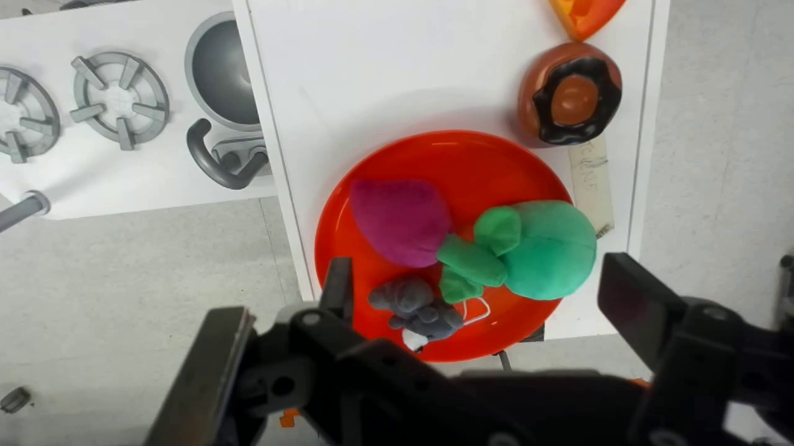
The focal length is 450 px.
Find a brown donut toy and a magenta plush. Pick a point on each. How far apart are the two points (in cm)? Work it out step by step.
Brown donut toy: at (572, 85), depth ≈ 26.8 cm
Magenta plush: at (401, 212), depth ≈ 28.5 cm
Difference across the image ≈ 12.5 cm
Depth difference = 28.5 - 26.8 = 1.7 cm
Distance = √(difference across the image² + depth difference²) = √(12.5² + 1.7²) = 12.6 cm
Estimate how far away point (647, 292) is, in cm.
13.2
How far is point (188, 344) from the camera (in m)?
1.444
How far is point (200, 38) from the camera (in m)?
0.631
